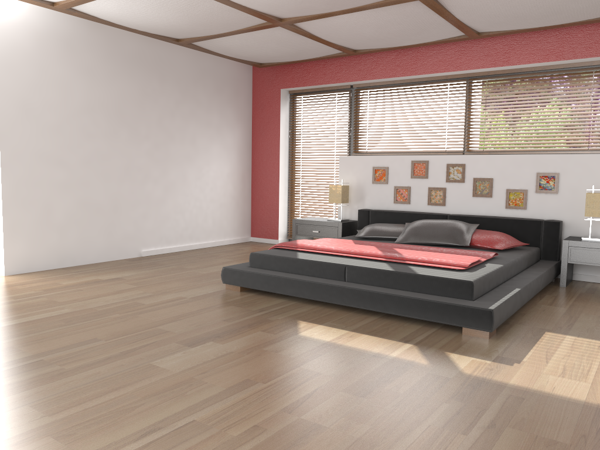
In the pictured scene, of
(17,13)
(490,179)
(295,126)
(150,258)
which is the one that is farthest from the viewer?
(295,126)

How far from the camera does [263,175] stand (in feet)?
23.7

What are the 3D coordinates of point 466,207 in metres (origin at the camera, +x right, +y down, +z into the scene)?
(1.78, -0.18, 5.54)

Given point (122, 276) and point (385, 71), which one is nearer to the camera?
point (122, 276)

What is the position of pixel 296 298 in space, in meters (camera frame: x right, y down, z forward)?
(-0.03, 0.57, 4.03)

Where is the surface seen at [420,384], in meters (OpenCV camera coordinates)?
(0.56, 0.74, 2.40)

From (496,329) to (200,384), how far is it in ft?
6.37

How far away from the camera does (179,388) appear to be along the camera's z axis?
7.58 feet

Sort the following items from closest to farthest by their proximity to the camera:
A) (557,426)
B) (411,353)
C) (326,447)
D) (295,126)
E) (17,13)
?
(326,447), (557,426), (411,353), (17,13), (295,126)

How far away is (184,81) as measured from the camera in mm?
6239

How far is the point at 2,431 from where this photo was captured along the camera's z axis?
1897 mm

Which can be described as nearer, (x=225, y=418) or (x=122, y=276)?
(x=225, y=418)

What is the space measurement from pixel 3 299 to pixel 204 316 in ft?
5.25

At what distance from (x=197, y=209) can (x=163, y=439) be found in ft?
15.9

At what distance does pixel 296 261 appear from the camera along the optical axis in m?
4.04

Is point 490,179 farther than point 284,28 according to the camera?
Yes

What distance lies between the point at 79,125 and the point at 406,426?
448 cm

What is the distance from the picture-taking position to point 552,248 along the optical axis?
492 cm

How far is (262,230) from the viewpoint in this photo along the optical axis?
7320mm

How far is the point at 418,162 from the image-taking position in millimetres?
5811

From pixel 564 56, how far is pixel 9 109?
5.18 m

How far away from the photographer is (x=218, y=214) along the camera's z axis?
22.6 feet

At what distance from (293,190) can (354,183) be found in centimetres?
115
